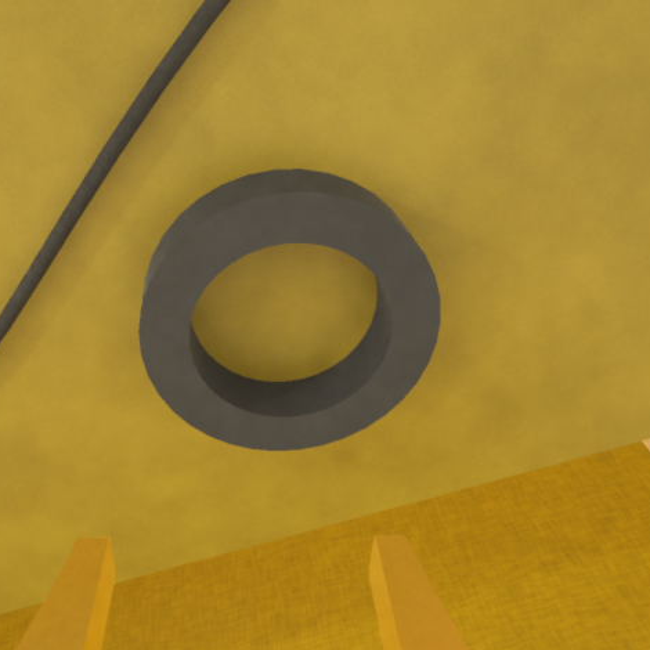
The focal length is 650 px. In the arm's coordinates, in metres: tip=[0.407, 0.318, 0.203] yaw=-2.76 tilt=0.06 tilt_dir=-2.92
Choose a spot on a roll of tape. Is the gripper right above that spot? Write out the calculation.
Roll of tape: pixel (325, 393)
Where the gripper would land: (219, 259)
Gap right in the image ≈ 0.042 m
Gap up in the image ≈ -0.056 m
Image right, in the arm's axes = (cos(yaw), sin(yaw)) = (cos(-2.76), sin(-2.76)) = (-0.928, -0.372)
Image up, in the arm's axes = (-sin(yaw), cos(yaw)) = (0.372, -0.928)
Move = gap right · image right + gap up · image up = 0.042 · (-0.928, -0.372) + (-0.056) · (0.372, -0.928) = (-0.060, 0.036) m
Goal = tip + move = (0.407, 0.318) + (-0.060, 0.036) = (0.347, 0.354) m
Length of the move = √((-0.060)² + 0.036²) = 0.070 m
Lined up (within 0.02 m)? 0.070 ≥ 0.02, so no
